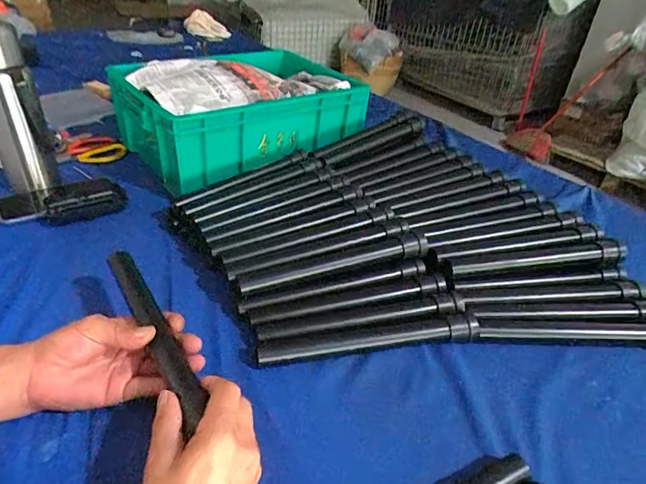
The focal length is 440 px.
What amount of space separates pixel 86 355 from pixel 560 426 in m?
0.44

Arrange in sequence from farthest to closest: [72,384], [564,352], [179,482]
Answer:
1. [564,352]
2. [72,384]
3. [179,482]

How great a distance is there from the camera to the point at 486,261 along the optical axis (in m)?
0.58

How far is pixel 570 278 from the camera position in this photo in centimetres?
58.4

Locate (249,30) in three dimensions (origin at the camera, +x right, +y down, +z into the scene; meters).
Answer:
(-0.447, -1.276, 2.662)

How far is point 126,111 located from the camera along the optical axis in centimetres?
73.6

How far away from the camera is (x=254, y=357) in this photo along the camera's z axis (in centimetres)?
47.0

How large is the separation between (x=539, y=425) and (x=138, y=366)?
15.09 inches

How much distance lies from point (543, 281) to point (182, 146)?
532mm

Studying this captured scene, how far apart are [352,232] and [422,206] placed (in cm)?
15.2

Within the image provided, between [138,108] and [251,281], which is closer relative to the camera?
[251,281]

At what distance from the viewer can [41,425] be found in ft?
1.26

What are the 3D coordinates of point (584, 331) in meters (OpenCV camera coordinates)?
(0.304, 0.104, 0.523)

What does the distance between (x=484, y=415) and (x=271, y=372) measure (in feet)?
0.69

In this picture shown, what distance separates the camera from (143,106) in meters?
0.66

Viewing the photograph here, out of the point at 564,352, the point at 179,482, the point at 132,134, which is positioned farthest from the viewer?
the point at 132,134

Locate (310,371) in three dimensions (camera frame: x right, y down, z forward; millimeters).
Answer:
(-13, 133, 456)

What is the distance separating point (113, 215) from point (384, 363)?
17.42 inches

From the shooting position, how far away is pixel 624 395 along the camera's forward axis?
46.3 cm

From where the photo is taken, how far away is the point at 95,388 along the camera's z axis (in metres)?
0.40

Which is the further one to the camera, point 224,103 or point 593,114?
point 593,114

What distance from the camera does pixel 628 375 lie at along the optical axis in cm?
48.6

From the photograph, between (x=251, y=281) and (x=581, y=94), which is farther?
(x=581, y=94)
